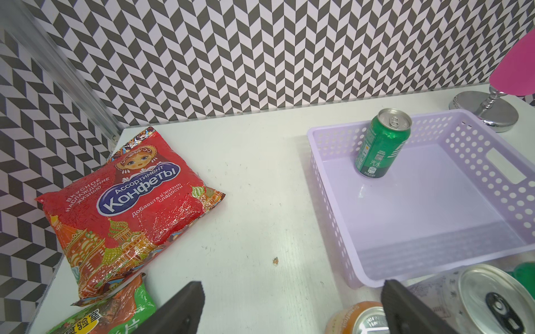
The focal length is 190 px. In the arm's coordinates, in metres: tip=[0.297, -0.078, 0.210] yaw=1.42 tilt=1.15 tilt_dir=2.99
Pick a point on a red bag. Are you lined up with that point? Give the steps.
Red bag: pixel (130, 199)
Where the gripper would land if it went straight down: (285, 321)
Offset right in the picture: about -0.260 m
Offset up in the picture: about 0.155 m
Picture right, in the arm's axes = (cos(yaw), sin(yaw)) = (cos(1.42), sin(1.42)) = (0.150, 0.989)
Picture up, in the arm's axes = (-sin(yaw), cos(yaw)) = (-0.989, 0.150)
Move = offset right * picture right + offset up * picture up = -0.260 * (0.150, 0.989) + 0.155 * (-0.989, 0.150) = (-0.192, -0.234) m
New position = tip + move = (0.297, -0.078) + (-0.192, -0.234) = (0.105, -0.312) m
Distance to move = sqrt((-0.192)^2 + (-0.234)^2) = 0.303 m
Lined up (within 0.02 m)? 0.303 >= 0.02, so no
